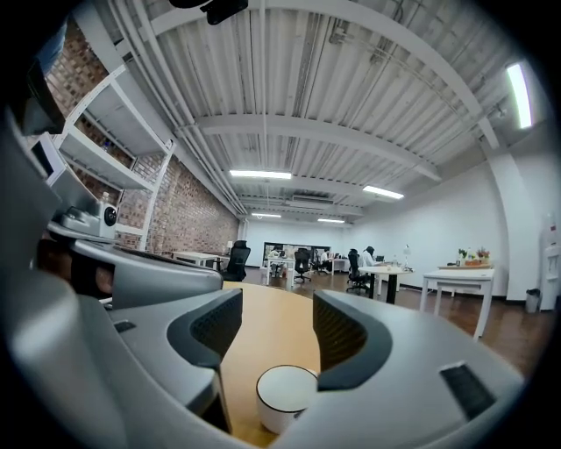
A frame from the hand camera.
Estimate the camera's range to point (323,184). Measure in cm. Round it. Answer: 316cm
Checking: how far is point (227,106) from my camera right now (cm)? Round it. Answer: 142cm
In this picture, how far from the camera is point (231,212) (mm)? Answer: 4525mm
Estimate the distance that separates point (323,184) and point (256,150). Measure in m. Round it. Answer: 1.78m
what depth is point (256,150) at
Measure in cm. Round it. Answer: 235cm
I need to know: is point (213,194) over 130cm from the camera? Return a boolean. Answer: True
